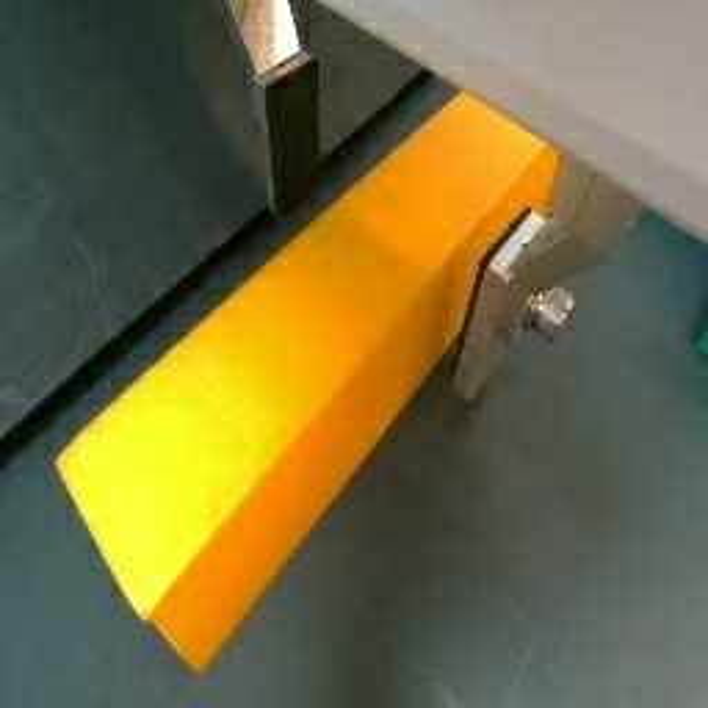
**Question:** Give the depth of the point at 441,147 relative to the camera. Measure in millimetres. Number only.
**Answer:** 143

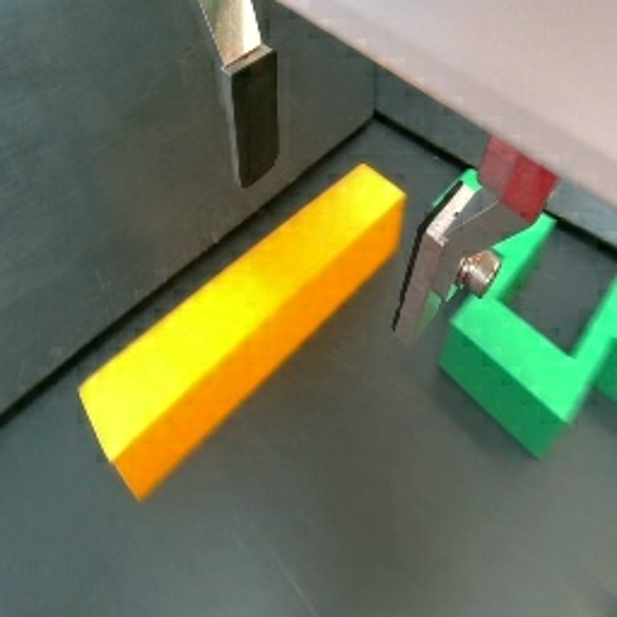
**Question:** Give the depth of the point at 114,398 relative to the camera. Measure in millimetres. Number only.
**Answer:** 172

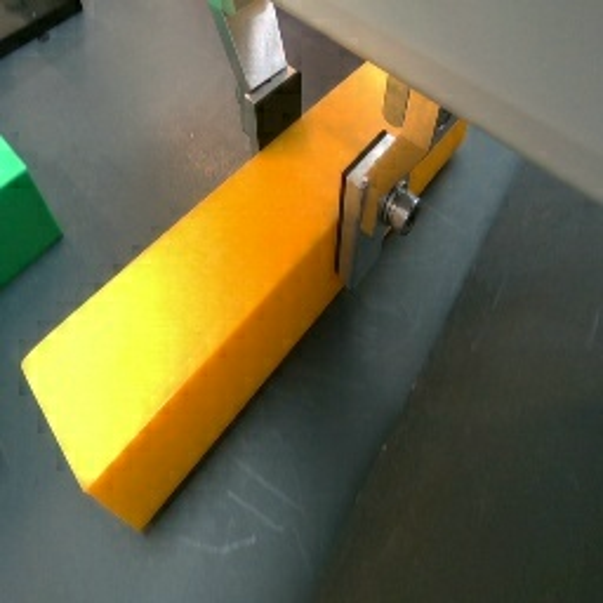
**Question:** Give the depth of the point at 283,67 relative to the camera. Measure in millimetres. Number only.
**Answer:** 131

